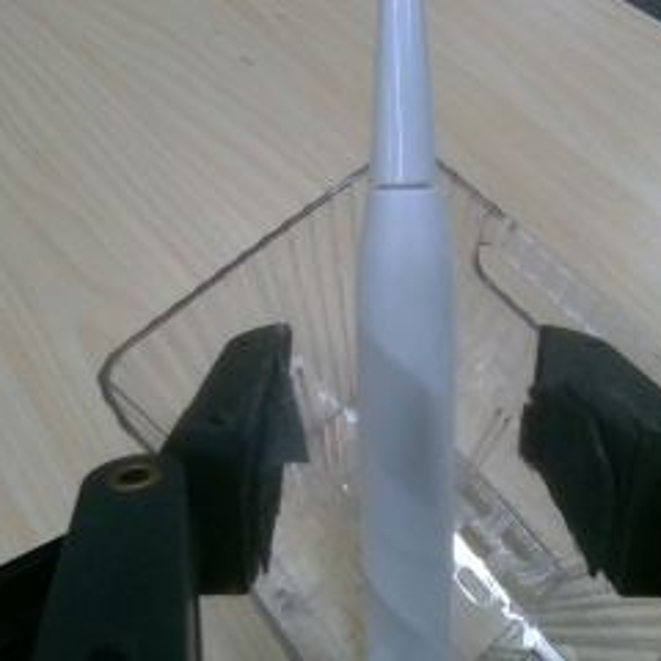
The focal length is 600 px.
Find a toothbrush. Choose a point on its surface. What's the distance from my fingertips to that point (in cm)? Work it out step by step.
Where the fingertips would meet: pixel (404, 365), depth ≈ 11.2 cm
Toothbrush: pixel (403, 263), depth ≈ 12.5 cm
Ahead = object depth − fingertip depth = 12.5 − 11.2 = 1.3 cm
Right of the fingertips ≈ 0.1 cm
Down from the fingertips ≈ -2.1 cm
Straight-line distance = √(ahead² + right² + down²) = √(1.3² + 0.1² + (-2.1)²) = 2.5 cm
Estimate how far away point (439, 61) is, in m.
0.330
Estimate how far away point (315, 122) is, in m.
0.308
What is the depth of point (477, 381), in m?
0.177
